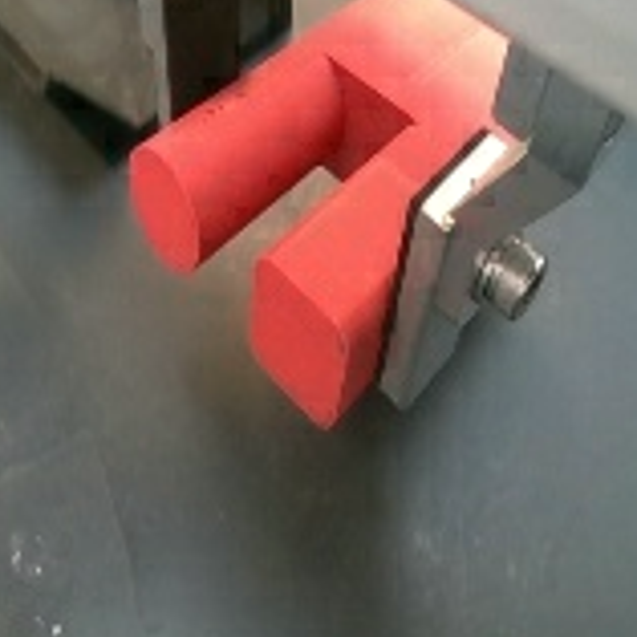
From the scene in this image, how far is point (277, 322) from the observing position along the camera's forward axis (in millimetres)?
133

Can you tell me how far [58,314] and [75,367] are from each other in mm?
17

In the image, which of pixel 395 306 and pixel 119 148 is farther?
pixel 119 148

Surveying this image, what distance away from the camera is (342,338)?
0.123m

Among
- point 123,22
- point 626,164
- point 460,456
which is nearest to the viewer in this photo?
point 460,456

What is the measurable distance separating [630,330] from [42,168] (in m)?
0.197

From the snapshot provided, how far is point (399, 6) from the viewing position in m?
0.185

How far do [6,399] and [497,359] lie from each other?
14.3 centimetres

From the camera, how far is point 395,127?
163 mm

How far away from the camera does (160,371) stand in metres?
0.183

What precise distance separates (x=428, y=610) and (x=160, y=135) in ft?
0.345

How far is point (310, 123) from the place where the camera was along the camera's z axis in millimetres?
165

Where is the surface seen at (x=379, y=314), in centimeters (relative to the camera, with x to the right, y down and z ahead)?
(1.2, 0.0, 12.9)

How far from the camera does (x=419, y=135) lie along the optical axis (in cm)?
15.5

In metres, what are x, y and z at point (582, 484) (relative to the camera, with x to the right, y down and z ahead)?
(0.068, 0.033, 0.170)

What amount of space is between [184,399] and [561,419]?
104 millimetres

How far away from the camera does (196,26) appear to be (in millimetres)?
152

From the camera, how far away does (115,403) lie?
178mm

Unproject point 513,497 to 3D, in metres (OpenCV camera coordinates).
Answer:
(0.050, 0.035, 0.168)

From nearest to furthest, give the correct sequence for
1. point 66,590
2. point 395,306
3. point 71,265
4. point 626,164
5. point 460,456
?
point 395,306
point 66,590
point 460,456
point 71,265
point 626,164

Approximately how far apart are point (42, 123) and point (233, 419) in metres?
0.126

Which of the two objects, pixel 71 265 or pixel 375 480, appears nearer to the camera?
pixel 375 480

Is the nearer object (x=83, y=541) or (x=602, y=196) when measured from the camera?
(x=83, y=541)
